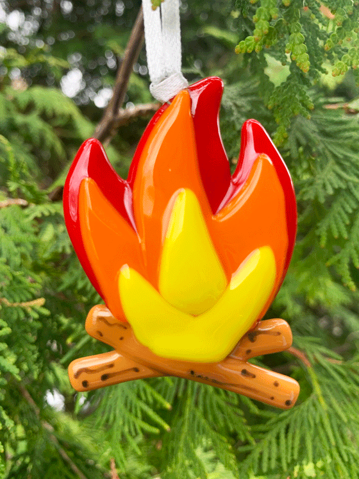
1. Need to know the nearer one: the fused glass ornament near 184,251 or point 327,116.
The fused glass ornament near 184,251.
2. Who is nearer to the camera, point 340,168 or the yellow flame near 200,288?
The yellow flame near 200,288.
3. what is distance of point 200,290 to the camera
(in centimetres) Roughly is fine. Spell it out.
Seventeen centimetres.
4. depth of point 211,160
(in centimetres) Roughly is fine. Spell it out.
Eighteen centimetres.
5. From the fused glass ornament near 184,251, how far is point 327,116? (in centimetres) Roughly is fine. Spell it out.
Eleven centimetres.
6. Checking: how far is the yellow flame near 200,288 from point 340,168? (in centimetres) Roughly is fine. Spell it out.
Ten centimetres.
